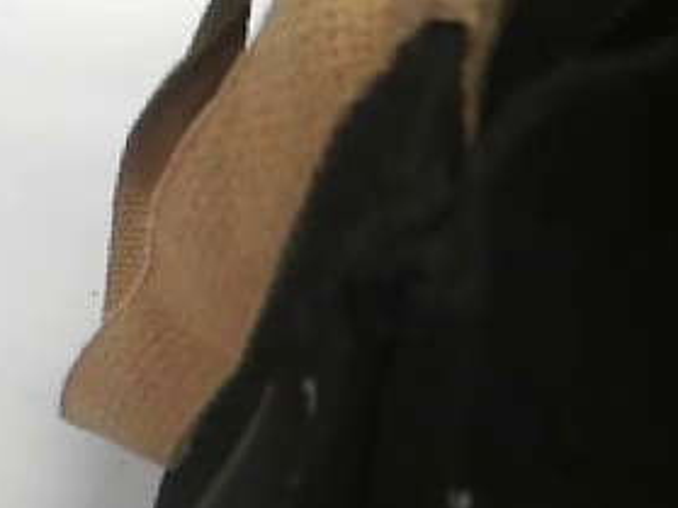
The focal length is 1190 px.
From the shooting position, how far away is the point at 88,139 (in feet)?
1.40

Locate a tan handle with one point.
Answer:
(292, 130)

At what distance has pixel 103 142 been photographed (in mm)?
425

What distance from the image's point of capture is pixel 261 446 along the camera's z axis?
0.324 ft

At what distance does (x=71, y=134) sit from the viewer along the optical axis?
1.410 ft

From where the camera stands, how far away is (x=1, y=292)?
362mm

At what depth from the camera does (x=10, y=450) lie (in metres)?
0.31
